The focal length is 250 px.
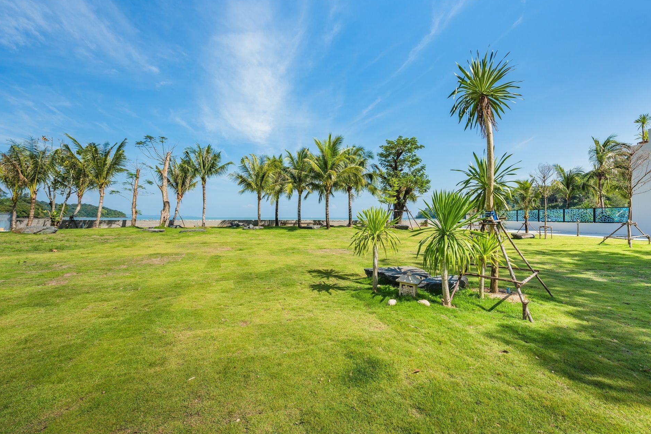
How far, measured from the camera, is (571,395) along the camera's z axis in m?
2.69

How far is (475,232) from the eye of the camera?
5.49 meters

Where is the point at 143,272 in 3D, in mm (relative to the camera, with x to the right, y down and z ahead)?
(-6180, 1911, 8513)

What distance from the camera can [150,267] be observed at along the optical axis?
9276 millimetres

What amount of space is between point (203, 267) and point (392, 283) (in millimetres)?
6923

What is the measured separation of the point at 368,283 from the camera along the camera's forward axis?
7.23 meters

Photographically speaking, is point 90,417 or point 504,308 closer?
point 90,417

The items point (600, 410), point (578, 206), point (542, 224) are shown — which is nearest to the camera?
point (600, 410)

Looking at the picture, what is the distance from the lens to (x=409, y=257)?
38.6 ft

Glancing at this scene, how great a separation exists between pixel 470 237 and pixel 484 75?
13.9 ft

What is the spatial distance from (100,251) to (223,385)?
13662 millimetres

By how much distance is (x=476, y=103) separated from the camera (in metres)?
6.63

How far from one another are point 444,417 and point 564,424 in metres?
1.11

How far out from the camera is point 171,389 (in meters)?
2.91

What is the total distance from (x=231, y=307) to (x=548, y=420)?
531 cm

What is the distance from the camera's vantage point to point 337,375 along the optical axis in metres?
3.12

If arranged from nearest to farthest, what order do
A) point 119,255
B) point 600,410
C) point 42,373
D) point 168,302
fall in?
point 600,410 < point 42,373 < point 168,302 < point 119,255

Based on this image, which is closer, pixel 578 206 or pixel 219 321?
pixel 219 321

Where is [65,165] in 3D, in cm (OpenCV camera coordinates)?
(-2440, -484, 2368)

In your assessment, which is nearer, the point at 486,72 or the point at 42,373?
the point at 42,373

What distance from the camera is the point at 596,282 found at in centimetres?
706

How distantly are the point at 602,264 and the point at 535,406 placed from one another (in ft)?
36.6

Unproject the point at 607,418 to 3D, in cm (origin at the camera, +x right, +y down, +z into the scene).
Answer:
(278, 199, 239)
